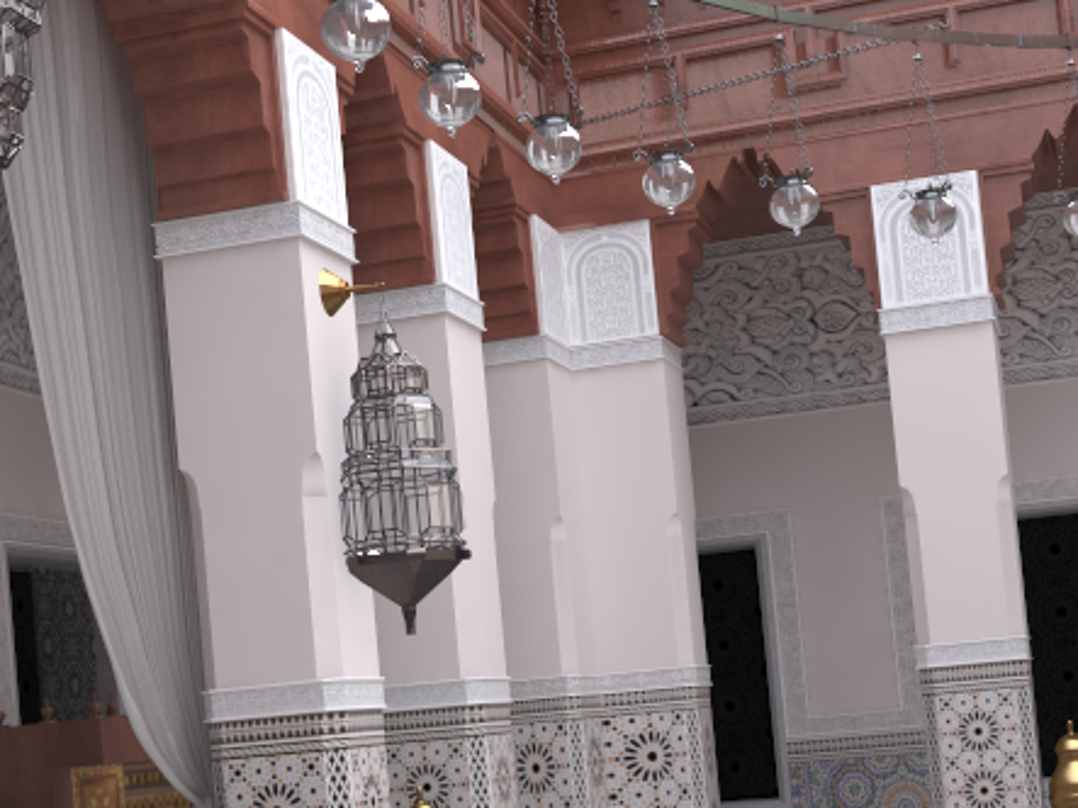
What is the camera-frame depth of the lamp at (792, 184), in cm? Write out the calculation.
Edges: (775, 32), (814, 218)
Real span parallel to the image plane ≈ 30.6 cm
Span in the image = √((814 − 775)² + (218 − 32)²) = 190 px
Focal length ≈ 2160 px
Depth = focal length × real span ÷ span in the image = 2160 × 30.6 ÷ 190 = 347.9 cm
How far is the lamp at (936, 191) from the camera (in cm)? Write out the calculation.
Edges: (911, 42), (954, 229)
Real span parallel to the image plane ≈ 32.2 cm
Span in the image = √((954 − 911)² + (229 − 42)²) = 192 px
Depth = focal length × real span ÷ span in the image = 2160 × 32.2 ÷ 192 = 362.2 cm
